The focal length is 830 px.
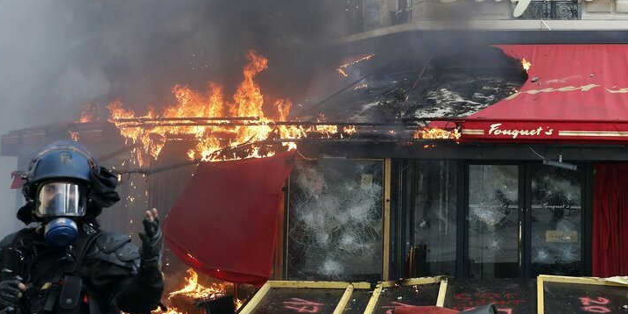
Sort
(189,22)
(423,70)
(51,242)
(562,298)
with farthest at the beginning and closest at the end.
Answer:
1. (189,22)
2. (423,70)
3. (562,298)
4. (51,242)

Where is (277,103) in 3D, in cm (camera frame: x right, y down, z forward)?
(-52, -74, 1165)

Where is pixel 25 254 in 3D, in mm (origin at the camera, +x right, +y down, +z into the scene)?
(-1282, 434, 3700)

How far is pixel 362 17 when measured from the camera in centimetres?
1296

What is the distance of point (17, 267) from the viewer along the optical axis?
3.65 meters

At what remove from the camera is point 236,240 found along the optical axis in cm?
988

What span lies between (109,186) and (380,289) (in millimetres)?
4030

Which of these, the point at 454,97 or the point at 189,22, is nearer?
the point at 454,97

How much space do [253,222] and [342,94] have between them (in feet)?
8.43

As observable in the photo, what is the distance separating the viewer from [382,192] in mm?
10661

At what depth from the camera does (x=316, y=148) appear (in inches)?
406

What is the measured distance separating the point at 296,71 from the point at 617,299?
701cm

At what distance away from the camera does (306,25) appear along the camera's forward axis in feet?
42.8

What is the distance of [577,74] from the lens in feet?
35.3

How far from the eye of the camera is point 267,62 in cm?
1254

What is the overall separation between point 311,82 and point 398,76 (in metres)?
1.38

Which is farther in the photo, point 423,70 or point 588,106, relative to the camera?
point 423,70

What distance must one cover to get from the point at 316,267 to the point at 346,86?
2682 millimetres

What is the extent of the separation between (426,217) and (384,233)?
27.2 inches

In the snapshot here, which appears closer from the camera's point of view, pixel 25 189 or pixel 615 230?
pixel 25 189

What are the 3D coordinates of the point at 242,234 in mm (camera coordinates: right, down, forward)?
(-853, 921, 9888)

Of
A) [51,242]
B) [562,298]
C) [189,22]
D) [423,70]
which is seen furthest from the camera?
[189,22]

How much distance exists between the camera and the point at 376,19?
41.9 feet
